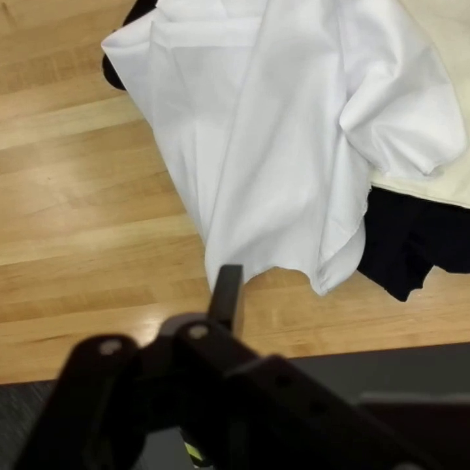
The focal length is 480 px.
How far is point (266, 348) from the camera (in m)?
0.56
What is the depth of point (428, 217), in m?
0.43
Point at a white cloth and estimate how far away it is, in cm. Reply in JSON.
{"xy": [290, 92], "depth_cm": 35.8}
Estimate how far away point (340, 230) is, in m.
0.38
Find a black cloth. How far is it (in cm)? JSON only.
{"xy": [427, 234], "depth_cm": 43.4}
